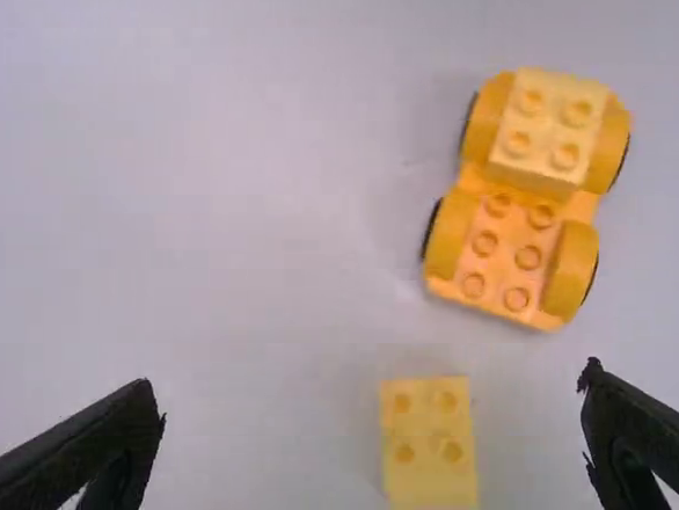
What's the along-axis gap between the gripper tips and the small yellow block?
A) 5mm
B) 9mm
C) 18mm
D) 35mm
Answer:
D)
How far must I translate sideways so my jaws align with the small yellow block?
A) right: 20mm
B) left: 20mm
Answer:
A)
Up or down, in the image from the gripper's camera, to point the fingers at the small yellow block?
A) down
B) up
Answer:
A)
